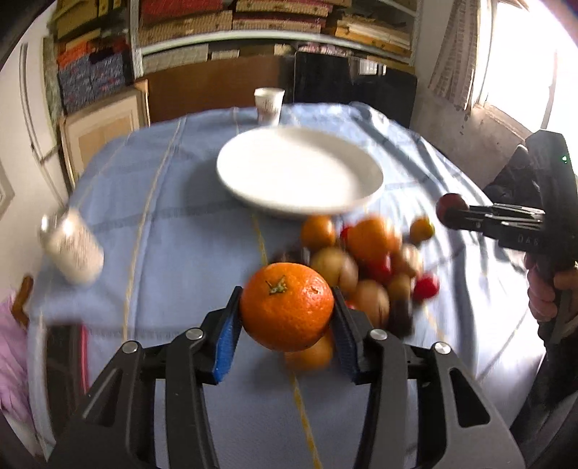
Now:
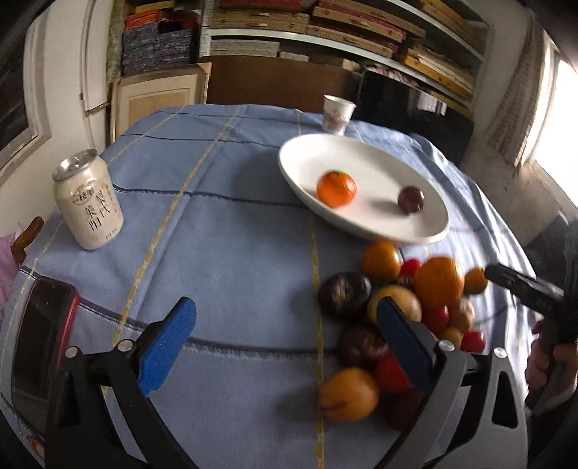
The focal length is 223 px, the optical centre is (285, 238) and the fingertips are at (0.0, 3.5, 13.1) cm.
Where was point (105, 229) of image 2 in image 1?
[90, 265]
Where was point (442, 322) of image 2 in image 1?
[386, 274]
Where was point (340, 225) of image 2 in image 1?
[275, 212]
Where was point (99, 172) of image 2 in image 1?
[75, 220]
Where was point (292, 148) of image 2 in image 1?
[227, 153]
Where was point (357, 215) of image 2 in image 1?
[292, 199]
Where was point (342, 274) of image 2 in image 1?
[285, 253]
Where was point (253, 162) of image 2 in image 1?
[198, 173]
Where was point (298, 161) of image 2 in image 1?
[234, 164]
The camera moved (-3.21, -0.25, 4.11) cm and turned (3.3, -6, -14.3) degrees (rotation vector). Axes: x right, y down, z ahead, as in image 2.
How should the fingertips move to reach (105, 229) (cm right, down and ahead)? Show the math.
In image 1: (90, 265)
Lens distortion: too large to triangulate
Estimated depth ~ 16.8 cm
Right of the camera ~ -18.0 cm
Down from the camera ~ -0.9 cm
From the fingertips = (right, down, depth) - fingertips = (-18.0, -0.9, 16.8) - (0.0, 3.5, 13.1) = (-18.0, -4.4, 3.7) cm
Would closing now pinch that exact spot? no
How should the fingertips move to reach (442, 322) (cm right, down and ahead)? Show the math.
In image 1: (386, 274)
Lens distortion: too large to triangulate
Estimated depth ~ 15.4 cm
Right of the camera ~ 14.2 cm
Down from the camera ~ 7.6 cm
From the fingertips = (right, down, depth) - fingertips = (14.2, 7.6, 15.4) - (0.0, 3.5, 13.1) = (14.2, 4.1, 2.3) cm
Would closing now pinch that exact spot? no
